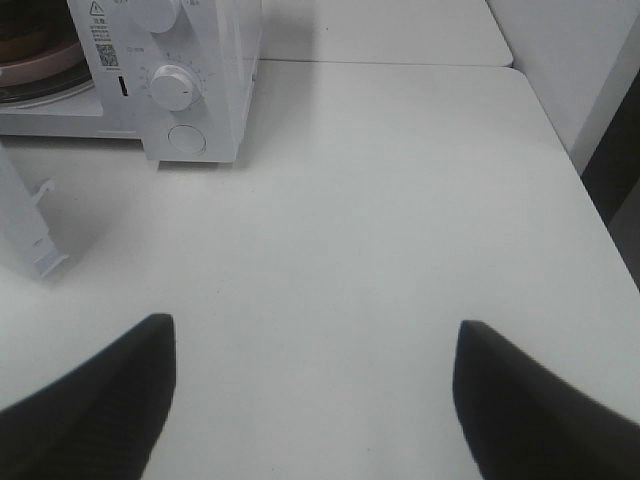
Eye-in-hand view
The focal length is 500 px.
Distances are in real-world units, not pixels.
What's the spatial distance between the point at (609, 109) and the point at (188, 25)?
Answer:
I get 16.9 inches.
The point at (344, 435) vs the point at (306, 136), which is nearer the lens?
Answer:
The point at (344, 435) sits closer.
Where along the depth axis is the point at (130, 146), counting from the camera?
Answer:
It's roughly 22.2 inches from the lens.
